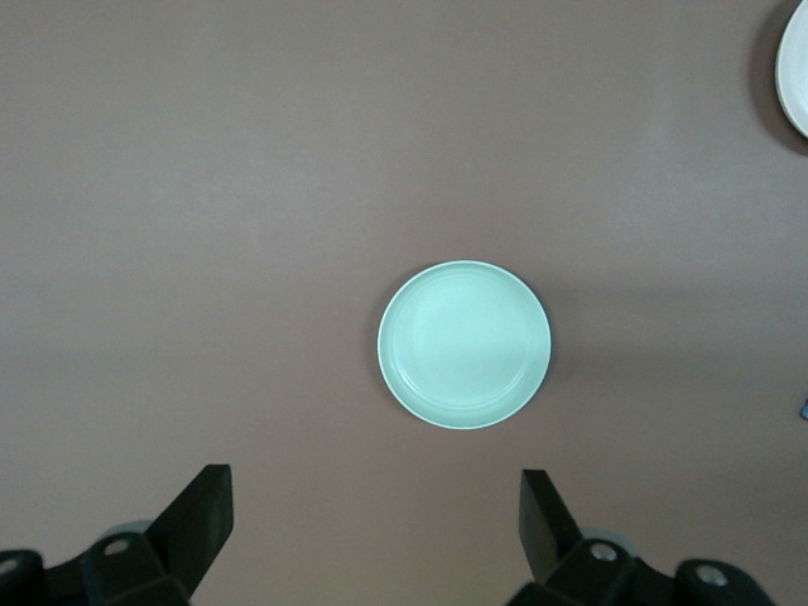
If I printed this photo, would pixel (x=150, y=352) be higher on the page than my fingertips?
yes
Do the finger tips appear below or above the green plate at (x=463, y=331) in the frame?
below
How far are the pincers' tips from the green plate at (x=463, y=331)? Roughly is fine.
43 cm
